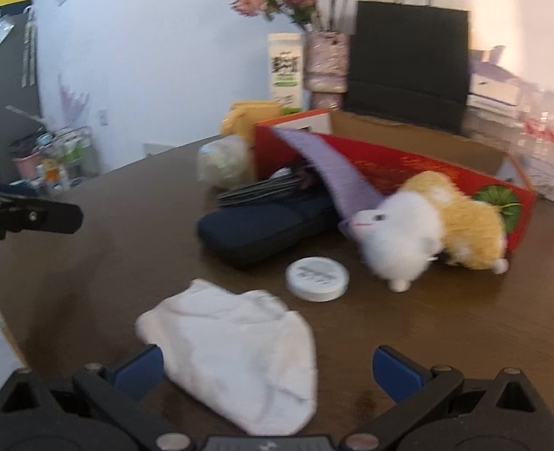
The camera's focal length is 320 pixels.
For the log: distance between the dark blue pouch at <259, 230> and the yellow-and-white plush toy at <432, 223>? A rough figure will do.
0.13 meters.
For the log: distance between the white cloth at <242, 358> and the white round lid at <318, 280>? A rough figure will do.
0.08 meters.
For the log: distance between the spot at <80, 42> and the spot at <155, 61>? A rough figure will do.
0.82 meters.
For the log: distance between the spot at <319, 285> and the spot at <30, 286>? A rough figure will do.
0.25 meters.
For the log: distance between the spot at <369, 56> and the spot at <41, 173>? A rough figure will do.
2.15 meters.
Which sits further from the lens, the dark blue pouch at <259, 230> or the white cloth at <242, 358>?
The dark blue pouch.
